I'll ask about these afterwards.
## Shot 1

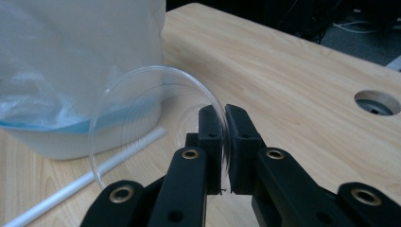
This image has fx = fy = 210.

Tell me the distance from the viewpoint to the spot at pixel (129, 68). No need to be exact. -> approximately 20cm
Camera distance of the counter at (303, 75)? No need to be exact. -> approximately 32cm
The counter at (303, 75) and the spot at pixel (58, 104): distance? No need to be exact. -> approximately 33cm
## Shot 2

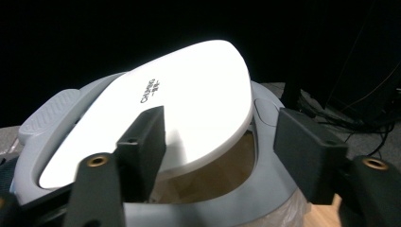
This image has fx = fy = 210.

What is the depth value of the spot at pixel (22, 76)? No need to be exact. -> approximately 105cm
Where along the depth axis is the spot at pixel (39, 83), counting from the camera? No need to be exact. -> approximately 109cm
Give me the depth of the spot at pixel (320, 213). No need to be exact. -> approximately 35cm
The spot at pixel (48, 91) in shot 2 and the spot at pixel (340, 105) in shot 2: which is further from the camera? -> the spot at pixel (340, 105) in shot 2
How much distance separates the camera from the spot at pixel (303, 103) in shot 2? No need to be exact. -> approximately 155cm
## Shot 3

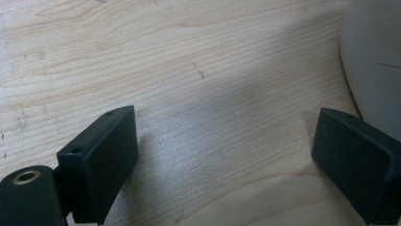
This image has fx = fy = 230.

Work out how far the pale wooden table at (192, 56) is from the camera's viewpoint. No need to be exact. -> approximately 14cm
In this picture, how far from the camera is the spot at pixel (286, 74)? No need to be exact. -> approximately 13cm
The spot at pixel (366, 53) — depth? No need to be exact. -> approximately 10cm
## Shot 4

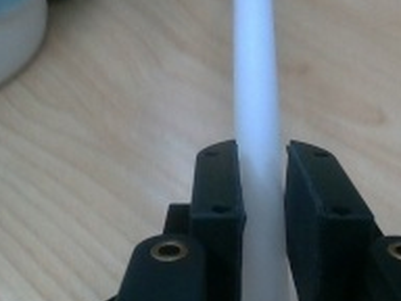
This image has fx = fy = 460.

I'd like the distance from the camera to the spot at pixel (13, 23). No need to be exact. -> approximately 19cm
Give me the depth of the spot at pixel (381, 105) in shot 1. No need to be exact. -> approximately 28cm
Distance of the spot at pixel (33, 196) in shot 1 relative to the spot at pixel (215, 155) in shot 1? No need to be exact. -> approximately 26cm
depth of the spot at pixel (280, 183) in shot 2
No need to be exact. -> approximately 12cm
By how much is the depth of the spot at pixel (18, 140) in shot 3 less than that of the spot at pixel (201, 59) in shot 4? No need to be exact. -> 10cm
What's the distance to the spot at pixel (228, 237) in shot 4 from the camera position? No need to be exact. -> approximately 8cm
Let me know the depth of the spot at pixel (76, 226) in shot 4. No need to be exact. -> approximately 17cm
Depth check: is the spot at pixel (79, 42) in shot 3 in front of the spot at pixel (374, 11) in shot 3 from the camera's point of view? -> no
